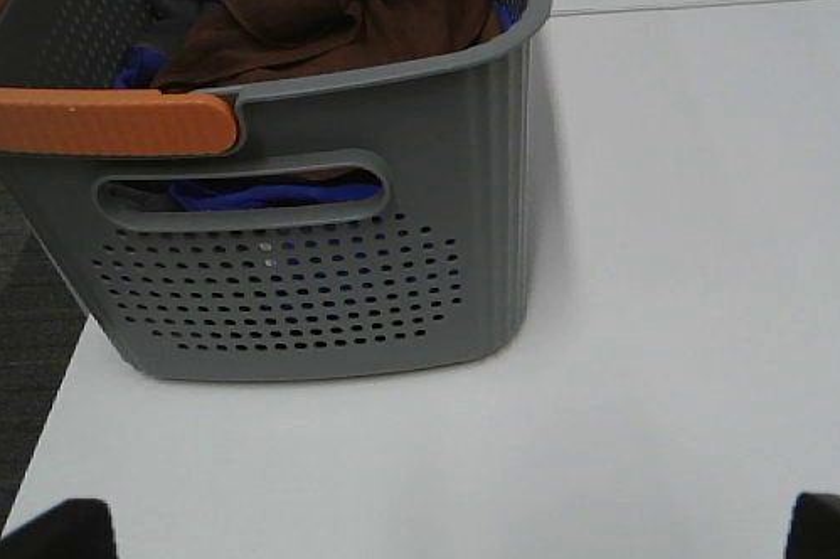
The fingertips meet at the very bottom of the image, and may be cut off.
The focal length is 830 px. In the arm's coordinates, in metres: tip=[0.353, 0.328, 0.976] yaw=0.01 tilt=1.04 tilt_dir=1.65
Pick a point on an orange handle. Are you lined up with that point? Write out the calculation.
Orange handle: at (69, 111)
Spot straight below the gripper: below the picture
Error right in the picture ≈ -0.144 m
Error up in the picture ≈ 0.201 m
Picture right, in the arm's axes = (cos(yaw), sin(yaw)) = (cos(0.01), sin(0.01)) = (1.000, 0.010)
Picture up, in the arm's axes = (-sin(yaw), cos(yaw)) = (-0.010, 1.000)
Move = error right · picture right + error up · picture up = -0.144 · (1.000, 0.010) + 0.201 · (-0.010, 1.000) = (-0.146, 0.200) m
New position = tip + move = (0.353, 0.328) + (-0.146, 0.200) = (0.207, 0.528) m
Distance to move = √((-0.146)² + 0.200²) = 0.248 m
Lined up (within 0.02 m)? 0.248 ≥ 0.02, so no
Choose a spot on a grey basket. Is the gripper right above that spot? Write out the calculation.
Grey basket: at (312, 292)
Spot straight below the gripper: below the picture
Error right in the picture ≈ -0.081 m
Error up in the picture ≈ 0.208 m
Picture right, in the arm's axes = (cos(yaw), sin(yaw)) = (cos(0.01), sin(0.01)) = (1.000, 0.010)
Picture up, in the arm's axes = (-sin(yaw), cos(yaw)) = (-0.010, 1.000)
Move = error right · picture right + error up · picture up = -0.081 · (1.000, 0.010) + 0.208 · (-0.010, 1.000) = (-0.083, 0.207) m
New position = tip + move = (0.353, 0.328) + (-0.083, 0.207) = (0.270, 0.535) m
Distance to move = √((-0.083)² + 0.207²) = 0.223 m
Lined up (within 0.02 m)? 0.223 ≥ 0.02, so no
